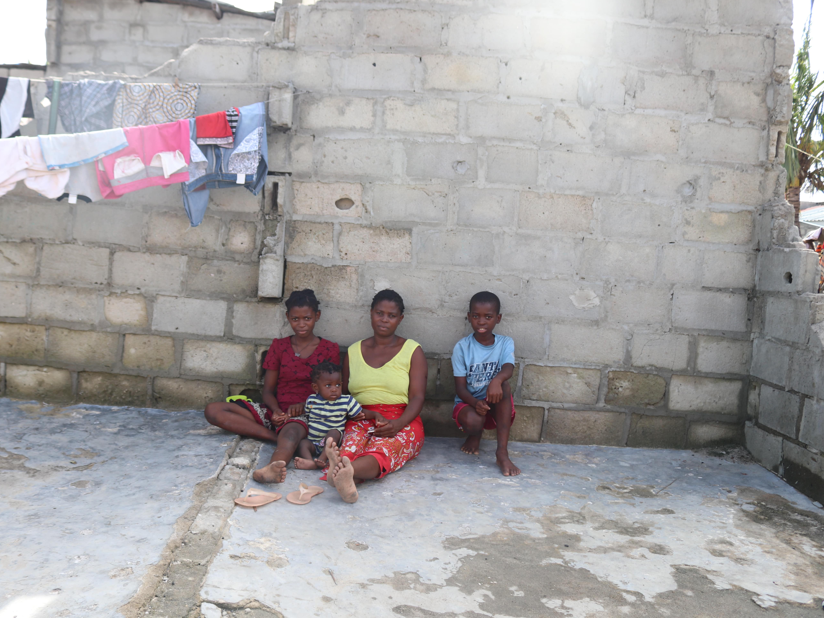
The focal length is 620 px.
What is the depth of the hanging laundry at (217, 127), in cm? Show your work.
Edges: (196, 127), (237, 127)
Actual size ≈ 26.9 cm
Apparent size = 237 - 196 = 41 px
Distance from the camera = focal length × actual size / apparent size = 620 × 26.9 / 41 = 406.8 cm
